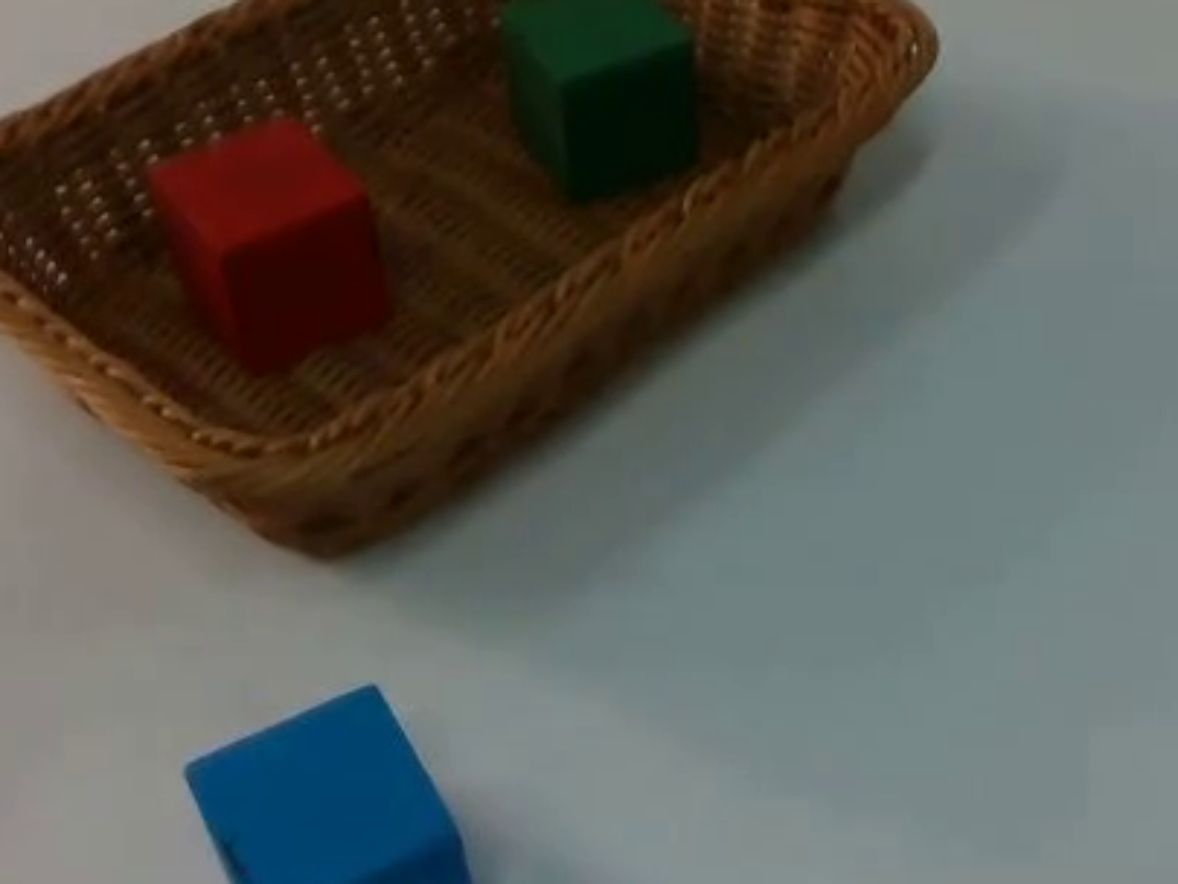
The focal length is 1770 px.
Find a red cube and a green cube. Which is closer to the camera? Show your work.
Red cube: at (266, 219), depth ≈ 51.8 cm
Green cube: at (603, 59), depth ≈ 57.0 cm
Compare the depths: 51.8 < 57.0
Answer: red cube
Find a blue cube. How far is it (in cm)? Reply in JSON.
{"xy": [324, 815], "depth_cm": 40.4}
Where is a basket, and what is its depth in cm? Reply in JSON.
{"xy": [397, 39], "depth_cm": 62.6}
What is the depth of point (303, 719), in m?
0.422
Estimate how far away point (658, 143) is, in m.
0.601
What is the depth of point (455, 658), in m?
0.492
